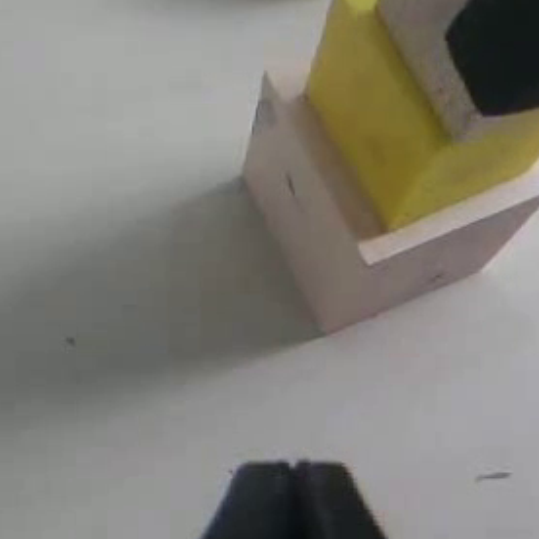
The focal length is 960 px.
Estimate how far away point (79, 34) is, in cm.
43.2
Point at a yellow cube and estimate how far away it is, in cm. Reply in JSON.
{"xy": [414, 170], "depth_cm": 29.2}
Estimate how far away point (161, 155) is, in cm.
41.5
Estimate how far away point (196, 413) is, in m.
0.374
